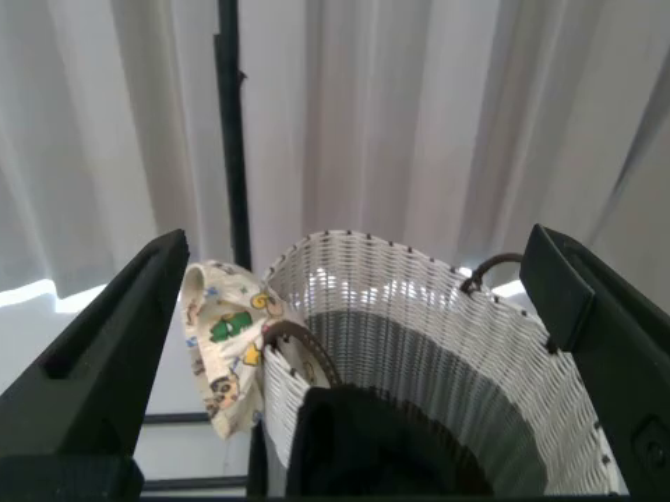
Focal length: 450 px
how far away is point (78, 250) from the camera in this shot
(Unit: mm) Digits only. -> 1056
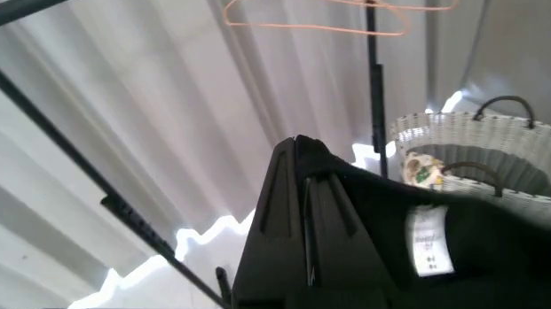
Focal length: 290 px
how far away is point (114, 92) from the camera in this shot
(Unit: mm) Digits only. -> 942
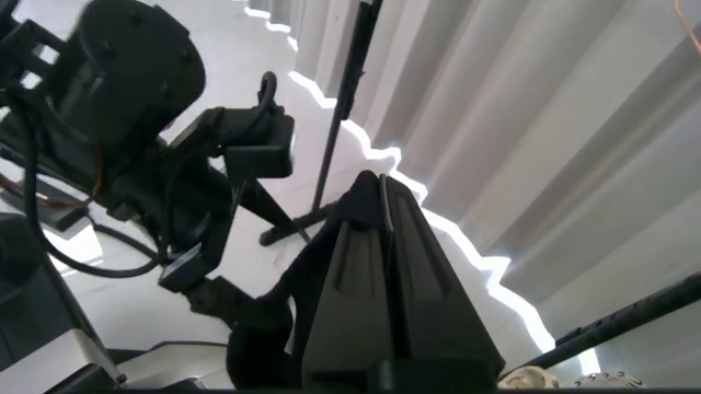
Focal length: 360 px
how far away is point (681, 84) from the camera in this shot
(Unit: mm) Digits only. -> 720
